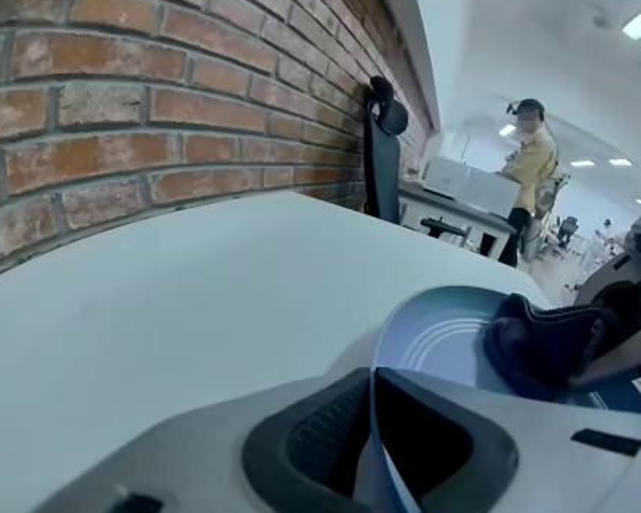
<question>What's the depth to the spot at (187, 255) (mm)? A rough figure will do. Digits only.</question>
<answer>247</answer>
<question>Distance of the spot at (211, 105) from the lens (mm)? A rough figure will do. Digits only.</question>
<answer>318</answer>
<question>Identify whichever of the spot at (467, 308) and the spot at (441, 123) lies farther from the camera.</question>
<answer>spot at (441, 123)</answer>
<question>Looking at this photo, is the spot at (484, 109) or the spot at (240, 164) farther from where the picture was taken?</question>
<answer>spot at (484, 109)</answer>
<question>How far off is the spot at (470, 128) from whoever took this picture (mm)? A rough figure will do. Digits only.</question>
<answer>2564</answer>
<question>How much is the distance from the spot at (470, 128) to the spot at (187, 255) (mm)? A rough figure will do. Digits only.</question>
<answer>3790</answer>
